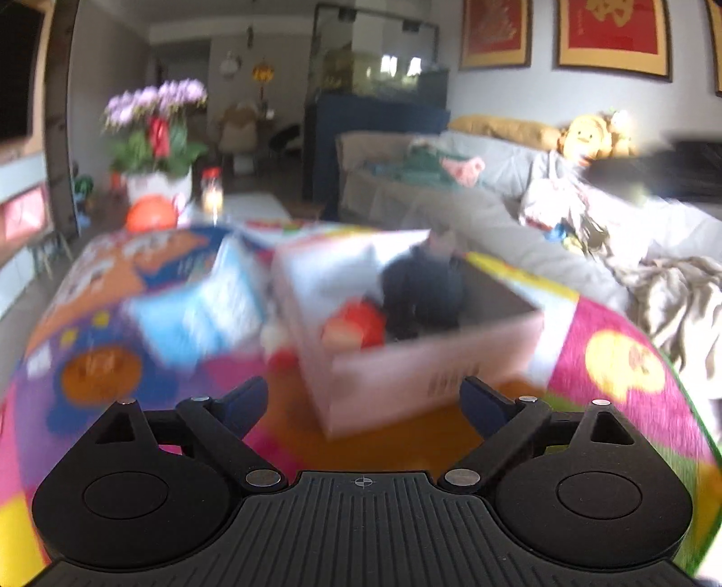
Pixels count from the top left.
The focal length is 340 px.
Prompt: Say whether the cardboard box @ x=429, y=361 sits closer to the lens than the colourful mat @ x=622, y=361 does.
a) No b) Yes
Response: b) Yes

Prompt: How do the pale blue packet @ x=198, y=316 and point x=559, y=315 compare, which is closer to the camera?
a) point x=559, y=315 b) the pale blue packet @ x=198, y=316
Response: b) the pale blue packet @ x=198, y=316

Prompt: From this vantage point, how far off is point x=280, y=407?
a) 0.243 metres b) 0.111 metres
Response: a) 0.243 metres

